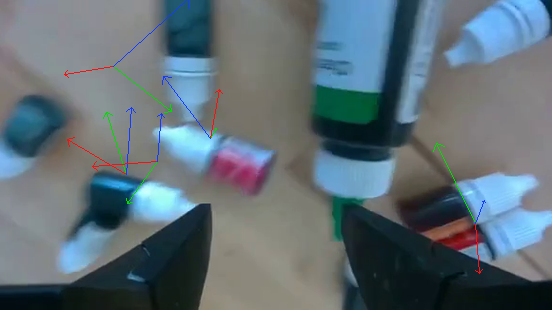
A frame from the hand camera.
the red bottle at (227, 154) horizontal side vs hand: left
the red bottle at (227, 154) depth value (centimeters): 12.1
